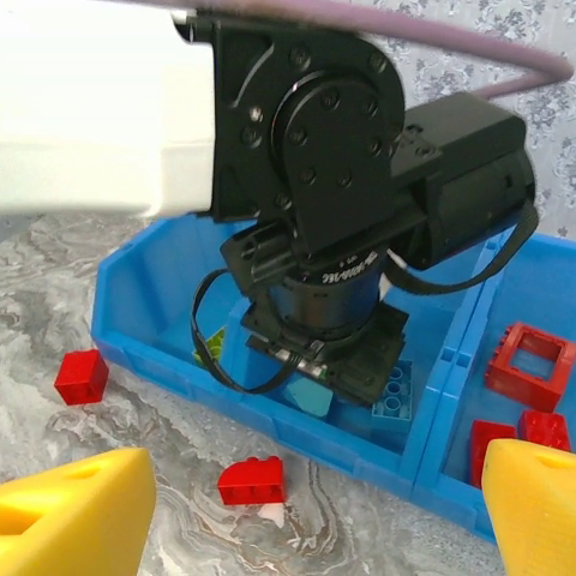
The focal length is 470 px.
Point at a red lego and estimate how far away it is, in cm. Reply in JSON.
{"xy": [252, 481], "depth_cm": 33.8}
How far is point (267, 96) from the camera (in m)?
0.13
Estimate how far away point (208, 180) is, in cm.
13.6
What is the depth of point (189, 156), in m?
0.13
